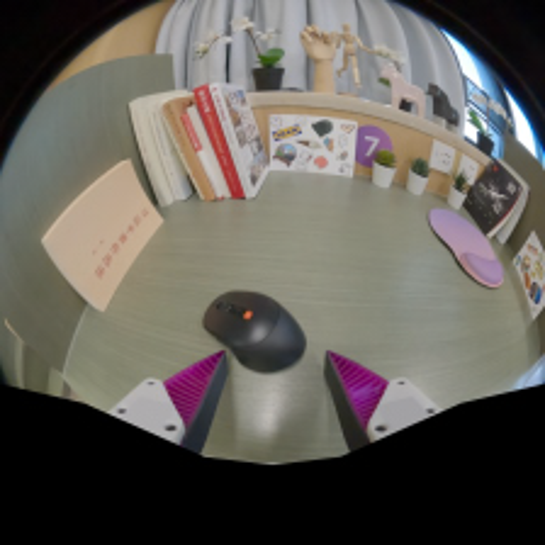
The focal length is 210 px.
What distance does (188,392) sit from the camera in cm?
9.5

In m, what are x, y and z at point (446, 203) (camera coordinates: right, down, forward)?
(0.493, -0.195, 0.423)

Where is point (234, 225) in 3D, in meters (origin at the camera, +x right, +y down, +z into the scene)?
(-0.064, -0.078, 0.348)

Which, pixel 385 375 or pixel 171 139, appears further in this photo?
pixel 171 139

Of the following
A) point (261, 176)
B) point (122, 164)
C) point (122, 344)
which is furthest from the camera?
point (261, 176)

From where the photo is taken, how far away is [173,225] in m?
0.363

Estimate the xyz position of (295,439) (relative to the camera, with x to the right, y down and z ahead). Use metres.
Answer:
(0.020, 0.149, 0.144)

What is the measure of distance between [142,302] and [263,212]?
0.250 meters

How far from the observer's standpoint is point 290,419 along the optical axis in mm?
158

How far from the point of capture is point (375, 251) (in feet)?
0.970

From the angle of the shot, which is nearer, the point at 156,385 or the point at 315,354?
the point at 156,385

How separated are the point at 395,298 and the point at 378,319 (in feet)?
0.146

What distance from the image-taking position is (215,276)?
276 millimetres

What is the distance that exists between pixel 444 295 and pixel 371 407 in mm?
257

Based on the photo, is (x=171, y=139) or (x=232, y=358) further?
(x=171, y=139)

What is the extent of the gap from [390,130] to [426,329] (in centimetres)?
46.1

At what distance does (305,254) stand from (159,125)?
0.367m

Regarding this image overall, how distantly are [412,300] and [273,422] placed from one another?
221 mm

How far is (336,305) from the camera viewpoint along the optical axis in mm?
238

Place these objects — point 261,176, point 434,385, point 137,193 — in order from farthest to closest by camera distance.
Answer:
point 261,176, point 137,193, point 434,385

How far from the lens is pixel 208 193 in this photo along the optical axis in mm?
396

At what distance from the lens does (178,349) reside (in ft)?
0.679

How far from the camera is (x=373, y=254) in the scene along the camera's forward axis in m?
0.291
